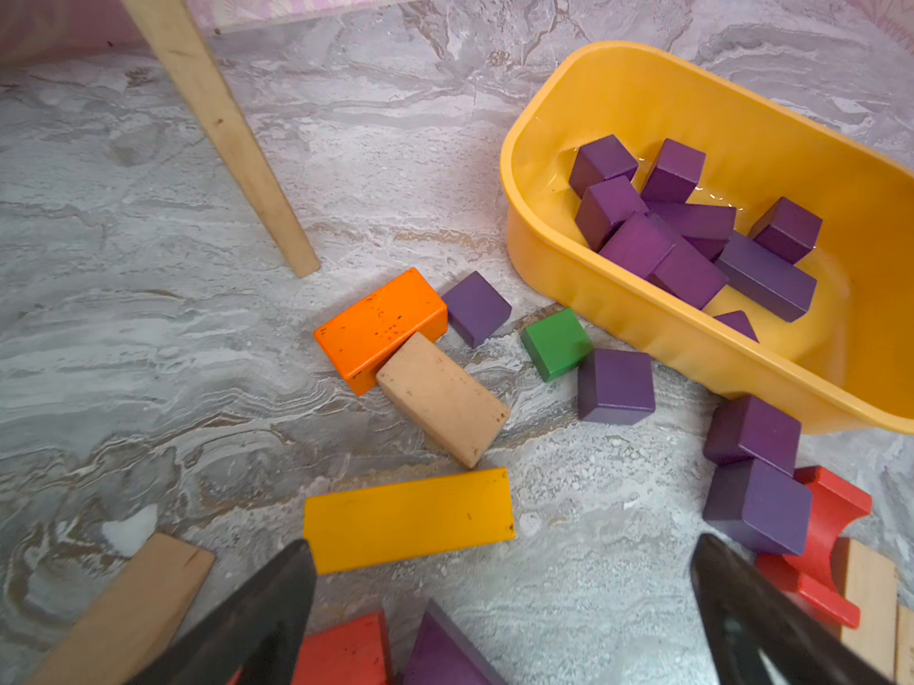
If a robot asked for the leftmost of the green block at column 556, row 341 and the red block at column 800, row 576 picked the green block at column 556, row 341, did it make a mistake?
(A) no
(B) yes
A
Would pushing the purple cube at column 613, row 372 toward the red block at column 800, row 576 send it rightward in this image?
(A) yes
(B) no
A
